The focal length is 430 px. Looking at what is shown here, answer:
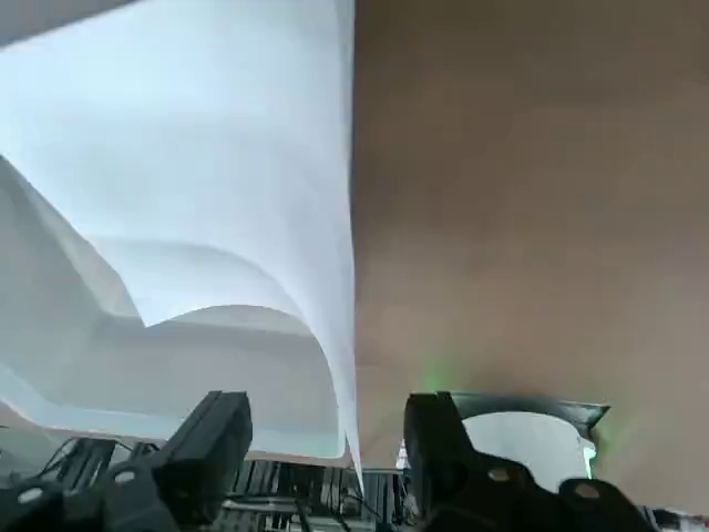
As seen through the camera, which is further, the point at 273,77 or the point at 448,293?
the point at 448,293

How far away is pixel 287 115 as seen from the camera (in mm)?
229

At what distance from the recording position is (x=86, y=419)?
33.0 cm

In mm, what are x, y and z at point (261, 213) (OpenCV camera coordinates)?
(-63, -37, 280)

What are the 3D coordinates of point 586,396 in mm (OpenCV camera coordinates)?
(228, 125, 424)

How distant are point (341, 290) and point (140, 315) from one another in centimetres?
21.2

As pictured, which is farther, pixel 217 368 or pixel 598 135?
pixel 217 368

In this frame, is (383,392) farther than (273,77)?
Yes

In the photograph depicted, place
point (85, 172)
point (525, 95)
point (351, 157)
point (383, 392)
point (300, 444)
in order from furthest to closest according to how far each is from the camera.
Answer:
point (383, 392), point (300, 444), point (85, 172), point (351, 157), point (525, 95)

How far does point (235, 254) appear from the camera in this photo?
0.312 meters

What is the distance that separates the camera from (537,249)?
11.35 inches

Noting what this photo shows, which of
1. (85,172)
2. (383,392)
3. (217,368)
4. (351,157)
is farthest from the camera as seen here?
(383,392)

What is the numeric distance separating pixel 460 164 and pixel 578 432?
0.358 metres

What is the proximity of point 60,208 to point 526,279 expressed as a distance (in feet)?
1.099

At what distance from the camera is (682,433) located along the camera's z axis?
18.28 inches

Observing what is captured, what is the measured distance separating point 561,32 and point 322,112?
0.118 m

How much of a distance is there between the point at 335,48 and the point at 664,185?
0.200 metres

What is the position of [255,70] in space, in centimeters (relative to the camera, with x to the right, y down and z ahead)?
(-5.1, -10.0, 21.3)

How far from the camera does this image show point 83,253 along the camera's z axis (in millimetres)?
333

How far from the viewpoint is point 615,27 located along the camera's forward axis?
0.620 ft

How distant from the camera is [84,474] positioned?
1.282 m

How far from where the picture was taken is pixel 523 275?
307 millimetres

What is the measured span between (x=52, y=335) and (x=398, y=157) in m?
0.303
